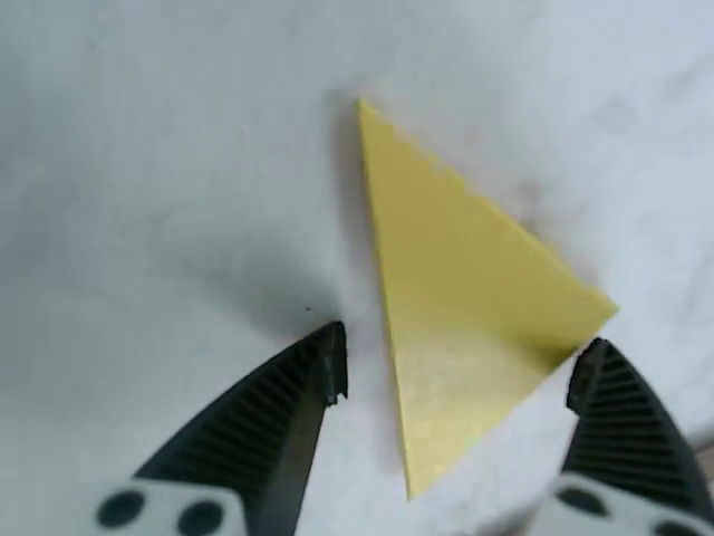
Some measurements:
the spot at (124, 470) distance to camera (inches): 5.5
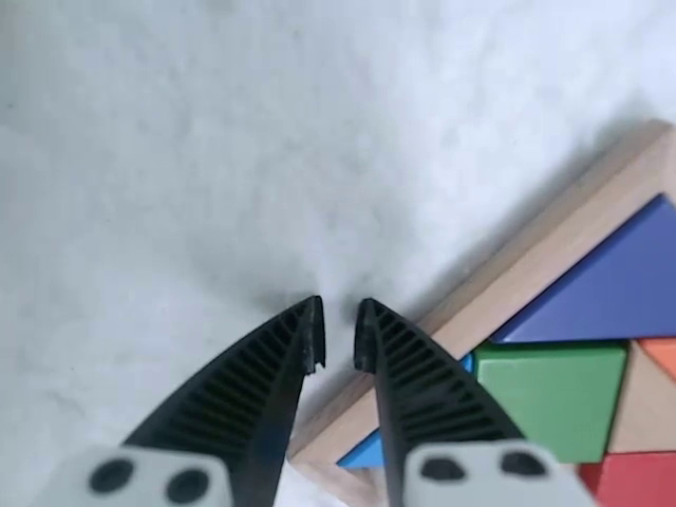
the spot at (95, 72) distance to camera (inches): 4.0
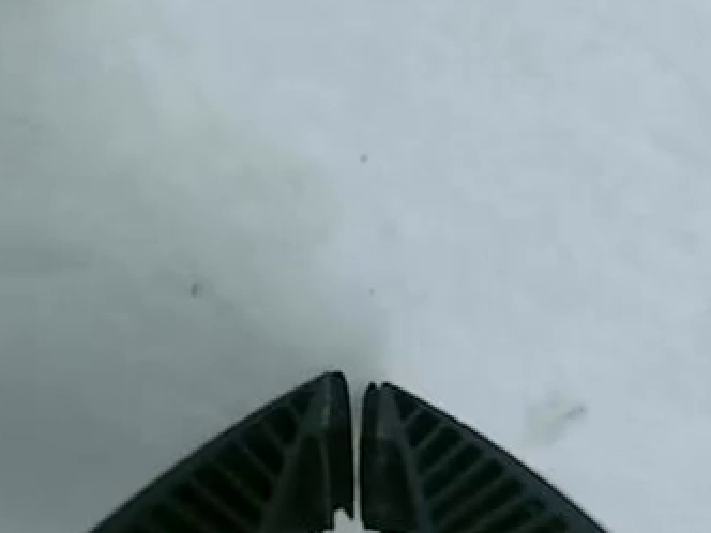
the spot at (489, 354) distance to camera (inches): 5.6
